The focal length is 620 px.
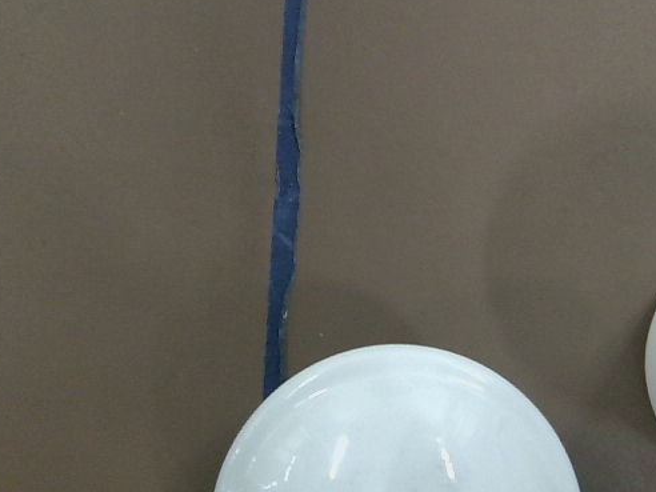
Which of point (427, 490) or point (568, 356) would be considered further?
point (568, 356)

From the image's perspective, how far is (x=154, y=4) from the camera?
9.32 inches

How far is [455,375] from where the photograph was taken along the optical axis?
17.8 cm

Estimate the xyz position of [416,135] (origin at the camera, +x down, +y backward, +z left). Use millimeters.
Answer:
(-42, -232, -33)

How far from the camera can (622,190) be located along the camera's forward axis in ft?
0.754

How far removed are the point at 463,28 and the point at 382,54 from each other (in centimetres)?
3.2

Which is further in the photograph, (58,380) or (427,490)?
(58,380)

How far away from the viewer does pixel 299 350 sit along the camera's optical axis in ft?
0.746

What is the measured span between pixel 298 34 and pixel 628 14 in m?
0.127

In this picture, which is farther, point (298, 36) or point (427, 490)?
point (298, 36)

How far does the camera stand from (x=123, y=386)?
0.228 metres

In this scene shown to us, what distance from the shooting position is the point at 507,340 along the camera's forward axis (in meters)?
0.227

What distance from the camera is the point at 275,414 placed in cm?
17.8

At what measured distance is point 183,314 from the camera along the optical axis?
0.229 meters

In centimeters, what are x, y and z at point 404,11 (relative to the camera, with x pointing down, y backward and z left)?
(-8.8, -23.5, -2.9)

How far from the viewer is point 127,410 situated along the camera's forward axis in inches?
8.94

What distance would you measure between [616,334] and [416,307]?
0.076 metres

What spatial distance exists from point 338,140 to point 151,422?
0.123 metres

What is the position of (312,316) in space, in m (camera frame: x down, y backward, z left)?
(0.026, -0.228, 0.006)

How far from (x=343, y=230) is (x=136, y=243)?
76mm
